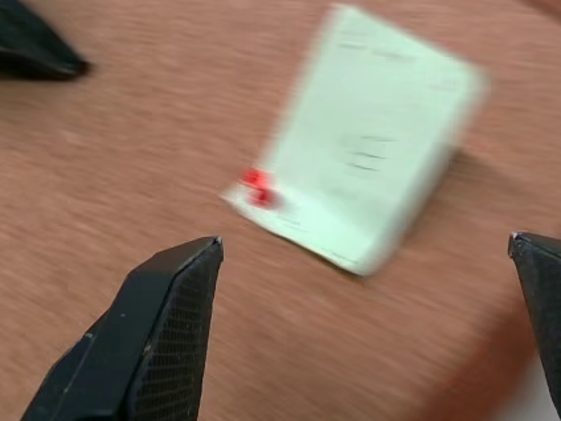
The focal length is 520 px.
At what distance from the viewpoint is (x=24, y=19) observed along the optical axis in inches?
7.77

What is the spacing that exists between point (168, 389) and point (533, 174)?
0.15m

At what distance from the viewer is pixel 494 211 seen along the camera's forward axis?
6.50 inches

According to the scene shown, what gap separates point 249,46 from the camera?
211mm

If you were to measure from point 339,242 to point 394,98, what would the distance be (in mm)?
47

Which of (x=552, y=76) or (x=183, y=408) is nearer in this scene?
(x=183, y=408)

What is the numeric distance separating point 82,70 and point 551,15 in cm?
19.9

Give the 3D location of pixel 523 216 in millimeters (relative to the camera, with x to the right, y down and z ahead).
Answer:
(79, 2, 163)

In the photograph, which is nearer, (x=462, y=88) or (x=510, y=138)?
(x=462, y=88)

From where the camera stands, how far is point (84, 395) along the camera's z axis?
6.3 cm

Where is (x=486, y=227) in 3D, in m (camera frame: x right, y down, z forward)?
(0.066, 0.005, 0.162)

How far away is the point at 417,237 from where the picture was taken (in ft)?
0.53

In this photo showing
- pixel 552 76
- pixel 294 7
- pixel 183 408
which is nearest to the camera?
pixel 183 408

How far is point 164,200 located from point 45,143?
5.2cm

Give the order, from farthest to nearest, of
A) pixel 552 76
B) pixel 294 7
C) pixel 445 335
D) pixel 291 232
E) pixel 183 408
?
pixel 294 7 > pixel 552 76 > pixel 291 232 > pixel 445 335 > pixel 183 408

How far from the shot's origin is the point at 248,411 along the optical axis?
13.5 centimetres

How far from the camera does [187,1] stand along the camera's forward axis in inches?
8.99

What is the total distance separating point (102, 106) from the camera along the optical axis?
0.20 meters

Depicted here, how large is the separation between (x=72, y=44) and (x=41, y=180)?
6.9 cm

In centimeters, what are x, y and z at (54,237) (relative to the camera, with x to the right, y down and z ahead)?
(-7.0, 0.8, 16.6)

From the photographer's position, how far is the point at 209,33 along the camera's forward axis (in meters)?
0.22

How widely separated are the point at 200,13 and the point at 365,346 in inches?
6.18

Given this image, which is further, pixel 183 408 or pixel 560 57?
pixel 560 57
